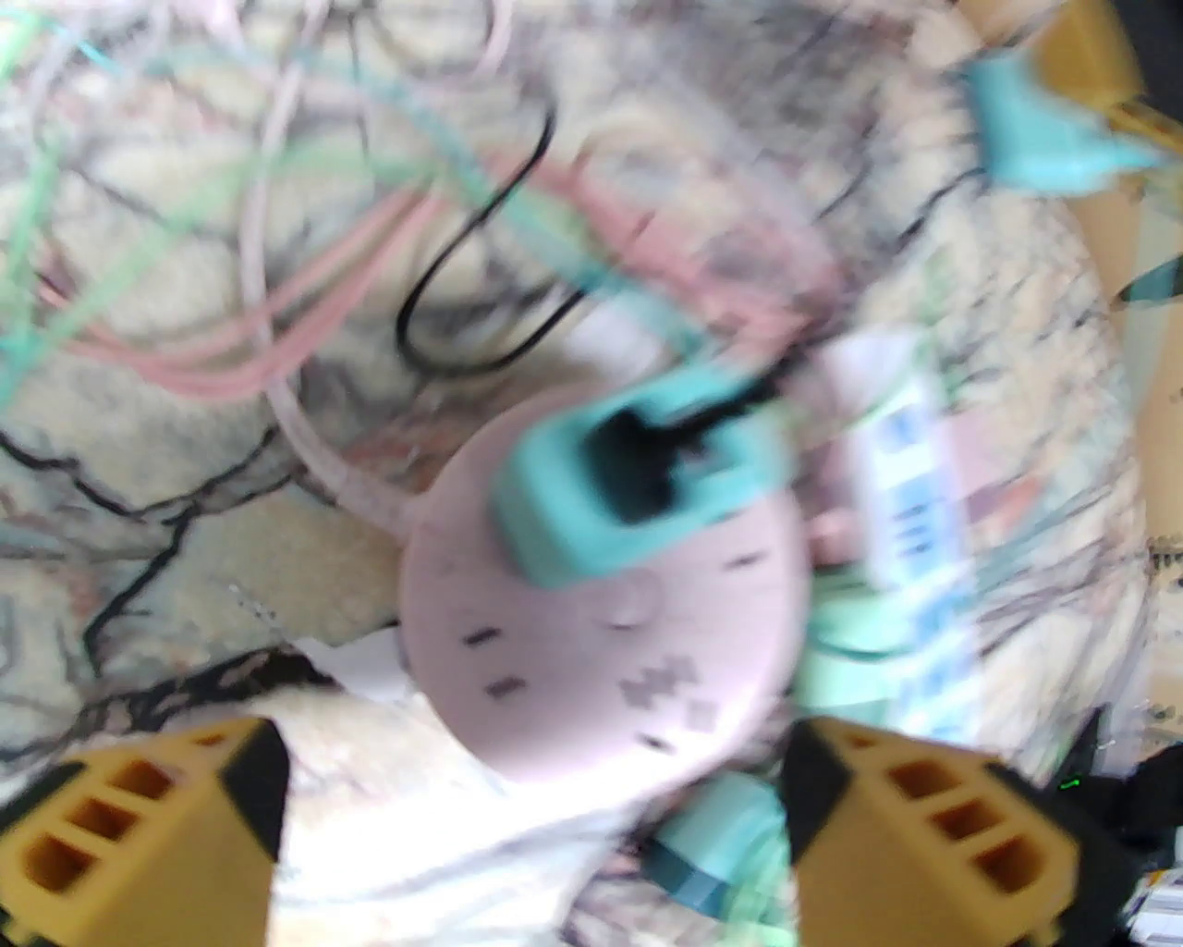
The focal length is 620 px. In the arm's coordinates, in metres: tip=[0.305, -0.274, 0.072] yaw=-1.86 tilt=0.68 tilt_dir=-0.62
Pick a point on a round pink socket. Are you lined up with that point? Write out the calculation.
Round pink socket: pixel (555, 646)
Spot straight below the gripper: (463, 695)
Error right in the image ~ 0.021 m
Error up in the image ~ 0.010 m
Image right, in the arm's axes = (cos(yaw), sin(yaw)) = (cos(-1.86), sin(-1.86)) = (-0.285, -0.958)
Image up, in the arm's axes = (-sin(yaw), cos(yaw)) = (0.958, -0.285)
Move = error right * image right + error up * image up = 0.021 * (-0.285, -0.958) + 0.010 * (0.958, -0.285) = (0.004, -0.023) m
Target = tip + move = (0.305, -0.274) + (0.004, -0.023) = (0.309, -0.297) m
Distance to move = sqrt(0.004**2 + (-0.023)**2) = 0.023 m
Lined up (within 0.02 m)? 0.023 >= 0.02, so no
